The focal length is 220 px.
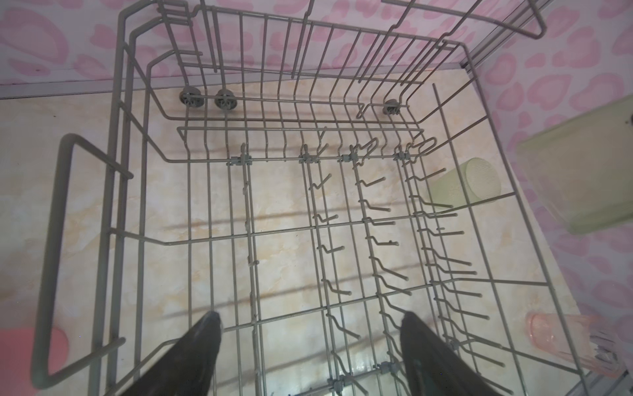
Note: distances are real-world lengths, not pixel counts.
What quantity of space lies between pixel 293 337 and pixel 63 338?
280 millimetres

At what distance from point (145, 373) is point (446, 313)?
477 millimetres

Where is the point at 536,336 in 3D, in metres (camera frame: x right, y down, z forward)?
(0.454, 0.257, 0.438)

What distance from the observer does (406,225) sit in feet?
1.38

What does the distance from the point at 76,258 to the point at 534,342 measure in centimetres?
79.2

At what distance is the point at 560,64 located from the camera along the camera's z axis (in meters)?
0.49

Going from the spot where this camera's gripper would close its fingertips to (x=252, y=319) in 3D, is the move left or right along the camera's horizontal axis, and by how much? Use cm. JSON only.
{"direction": "left", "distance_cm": 7.7}

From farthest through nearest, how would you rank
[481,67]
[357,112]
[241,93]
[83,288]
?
[481,67]
[357,112]
[241,93]
[83,288]

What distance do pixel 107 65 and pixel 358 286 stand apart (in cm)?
52.3

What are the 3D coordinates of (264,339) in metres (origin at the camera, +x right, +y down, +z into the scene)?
(-0.062, 0.187, 0.314)

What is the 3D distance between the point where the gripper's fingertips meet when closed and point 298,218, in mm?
273

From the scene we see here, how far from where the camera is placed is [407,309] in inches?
15.02

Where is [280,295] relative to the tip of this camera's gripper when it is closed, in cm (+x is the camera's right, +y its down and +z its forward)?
(-4.0, 8.7, 23.9)

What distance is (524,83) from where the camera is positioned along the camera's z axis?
55.4 cm

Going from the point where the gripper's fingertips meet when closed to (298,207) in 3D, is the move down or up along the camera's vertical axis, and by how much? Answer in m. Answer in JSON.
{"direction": "up", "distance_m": 0.036}

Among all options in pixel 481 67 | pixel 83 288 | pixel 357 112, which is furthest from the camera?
pixel 481 67

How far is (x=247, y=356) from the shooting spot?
304 mm

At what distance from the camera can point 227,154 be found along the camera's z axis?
1.138 ft

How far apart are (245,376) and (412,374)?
0.30 metres

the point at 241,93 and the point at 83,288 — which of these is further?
the point at 241,93

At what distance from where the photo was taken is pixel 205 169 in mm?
346

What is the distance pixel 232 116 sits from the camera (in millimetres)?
371

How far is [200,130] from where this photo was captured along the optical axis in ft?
1.18

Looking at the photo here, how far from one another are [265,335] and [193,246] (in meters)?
0.16

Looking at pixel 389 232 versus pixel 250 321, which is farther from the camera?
pixel 389 232

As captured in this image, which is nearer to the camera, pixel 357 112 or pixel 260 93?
pixel 260 93

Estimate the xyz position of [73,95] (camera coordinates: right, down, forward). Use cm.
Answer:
(-35.6, -14.5, 33.4)
